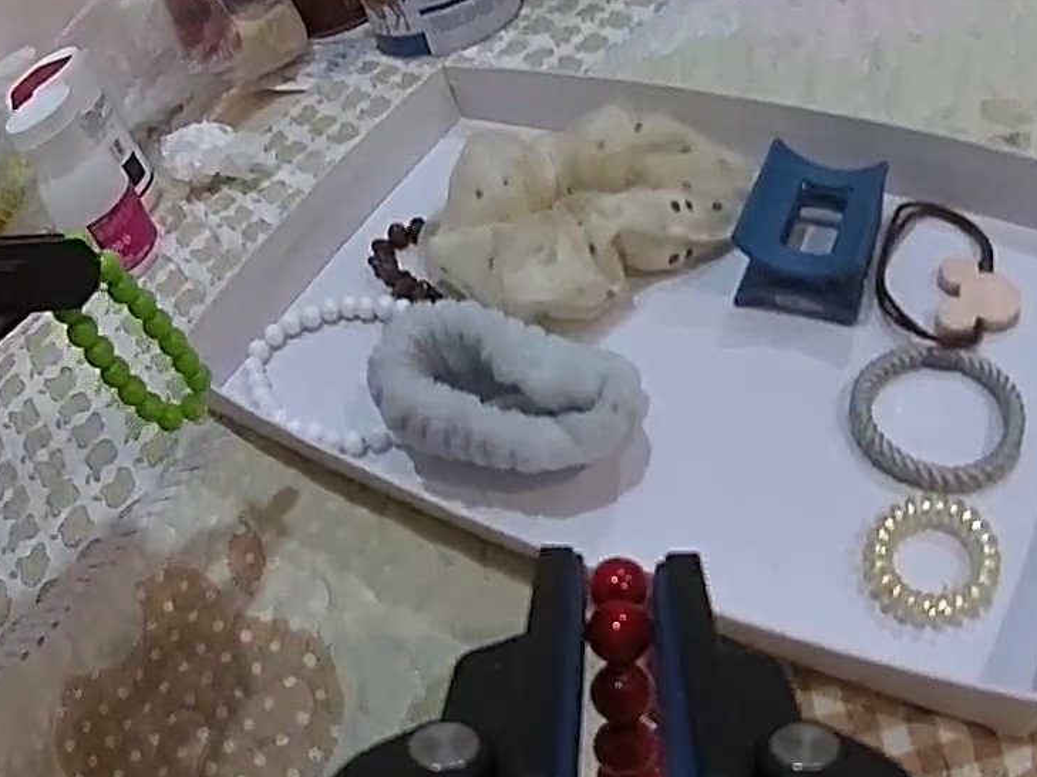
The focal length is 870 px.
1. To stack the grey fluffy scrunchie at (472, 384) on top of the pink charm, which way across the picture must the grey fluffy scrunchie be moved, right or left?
Right
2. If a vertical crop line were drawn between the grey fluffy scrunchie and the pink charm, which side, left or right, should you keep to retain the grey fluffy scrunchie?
Left
